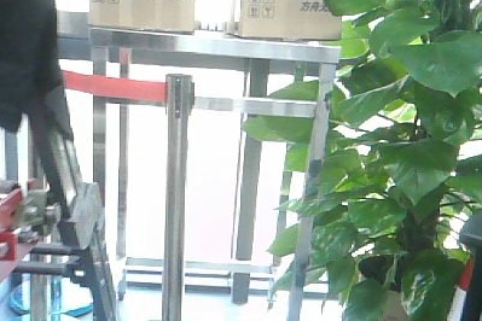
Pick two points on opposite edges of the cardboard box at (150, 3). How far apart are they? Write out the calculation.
True span: about 25.2 cm
Opposite edges: (91, 3), (195, 3)
Span in the image = 195 - 91 = 104 px
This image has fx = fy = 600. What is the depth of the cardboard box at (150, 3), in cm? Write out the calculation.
Distance = focal length * true span / span in the image = 600 * 25.2 / 104 = 145.4 cm
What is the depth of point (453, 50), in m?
1.240
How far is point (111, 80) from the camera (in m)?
1.486
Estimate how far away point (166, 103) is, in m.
1.461
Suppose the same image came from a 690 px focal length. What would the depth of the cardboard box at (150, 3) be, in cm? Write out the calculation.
Distance = focal length * true span / span in the image = 690 * 25.2 / 104 = 167.2 cm
